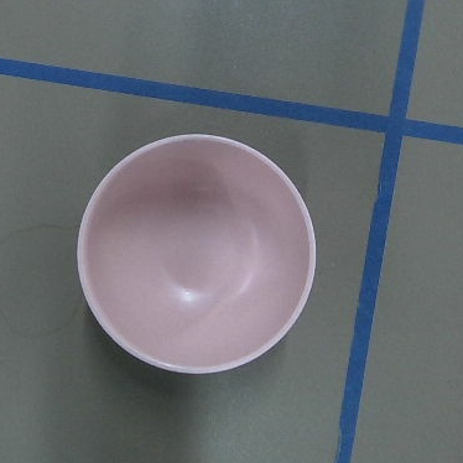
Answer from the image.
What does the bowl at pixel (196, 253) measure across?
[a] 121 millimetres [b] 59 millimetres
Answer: a
